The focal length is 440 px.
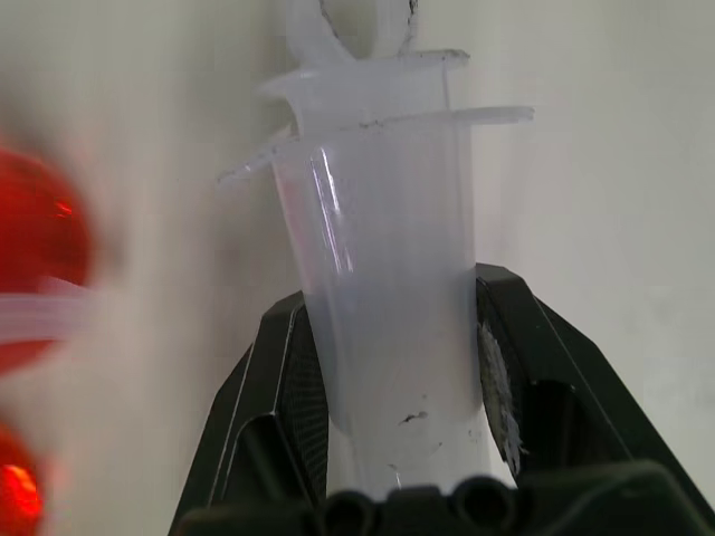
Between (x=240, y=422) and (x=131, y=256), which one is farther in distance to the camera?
(x=131, y=256)

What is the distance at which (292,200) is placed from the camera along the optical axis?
76 millimetres

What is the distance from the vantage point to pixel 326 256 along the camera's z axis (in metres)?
0.075

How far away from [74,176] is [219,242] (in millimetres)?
51

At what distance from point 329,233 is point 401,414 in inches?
1.43

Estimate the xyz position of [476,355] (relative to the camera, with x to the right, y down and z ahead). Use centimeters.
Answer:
(2.3, 1.7, 8.2)

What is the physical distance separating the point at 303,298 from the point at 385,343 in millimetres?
18

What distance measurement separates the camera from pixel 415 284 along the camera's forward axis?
0.075 metres

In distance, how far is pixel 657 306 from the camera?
107 millimetres

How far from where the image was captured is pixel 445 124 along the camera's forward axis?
0.072 metres

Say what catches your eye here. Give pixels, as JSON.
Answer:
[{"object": "cups", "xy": [34, 280]}]

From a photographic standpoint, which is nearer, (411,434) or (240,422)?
(240,422)

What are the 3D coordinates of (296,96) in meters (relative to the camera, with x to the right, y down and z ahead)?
(-0.009, -0.029, 0.074)

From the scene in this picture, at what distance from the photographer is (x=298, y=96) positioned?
7.4 cm

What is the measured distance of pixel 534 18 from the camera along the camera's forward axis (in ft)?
0.332

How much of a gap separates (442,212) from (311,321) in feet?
0.100

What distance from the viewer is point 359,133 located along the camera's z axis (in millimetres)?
70

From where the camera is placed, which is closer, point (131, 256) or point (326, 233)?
point (326, 233)
